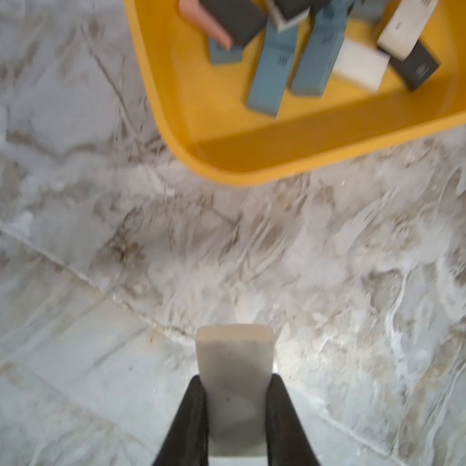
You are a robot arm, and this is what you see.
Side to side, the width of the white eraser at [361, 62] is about 0.038 meters.
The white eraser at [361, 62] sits 0.202 meters from the camera.
